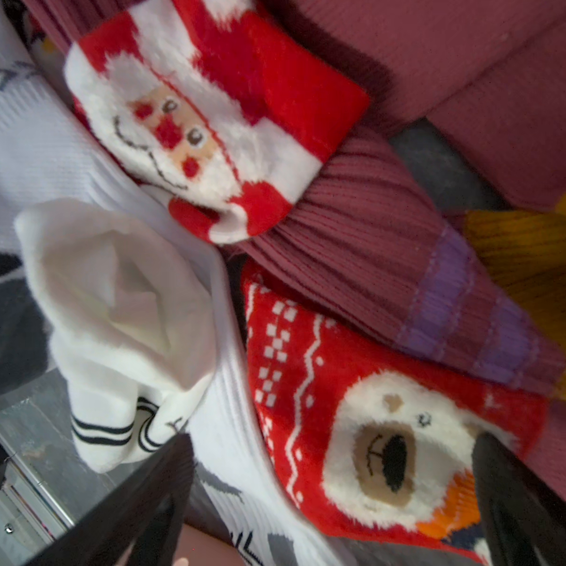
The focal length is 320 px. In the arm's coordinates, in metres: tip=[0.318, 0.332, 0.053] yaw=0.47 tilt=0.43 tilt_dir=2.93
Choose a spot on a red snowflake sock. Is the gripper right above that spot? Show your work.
Red snowflake sock: at (372, 421)
Spot straight below the gripper: (338, 440)
Offset right in the picture ≈ 0.011 m
Offset up in the picture ≈ 0.008 m
Picture right, in the arm's axes = (cos(yaw), sin(yaw)) = (cos(0.47), sin(0.47)) = (0.892, 0.453)
Picture up, in the arm's axes = (-sin(yaw), cos(yaw)) = (-0.453, 0.892)
Move = offset right × picture right + offset up × picture up = 0.011 × (0.892, 0.453) + 0.008 × (-0.453, 0.892) = (0.006, 0.012) m
New position = tip + move = (0.318, 0.332) + (0.006, 0.012) = (0.324, 0.344) m
Distance to move = √(0.006² + 0.012²) = 0.013 m
Lined up (within 0.02 m)? 0.013 < 0.02, so yes
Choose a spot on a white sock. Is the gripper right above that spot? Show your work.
White sock: at (120, 295)
Spot straight below the gripper: (338, 440)
Offset right in the picture ≈ -0.062 m
Offset up in the picture ≈ 0.044 m
Picture right, in the arm's axes = (cos(yaw), sin(yaw)) = (cos(0.47), sin(0.47)) = (0.892, 0.453)
Picture up, in the arm's axes = (-sin(yaw), cos(yaw)) = (-0.453, 0.892)
Move = offset right × picture right + offset up × picture up = -0.062 × (0.892, 0.453) + 0.044 × (-0.453, 0.892) = (-0.075, 0.011) m
New position = tip + move = (0.318, 0.332) + (-0.075, 0.011) = (0.243, 0.343) m
Distance to move = √((-0.075)² + 0.011²) = 0.076 m
Lined up (within 0.02 m)? 0.076 ≥ 0.02, so no
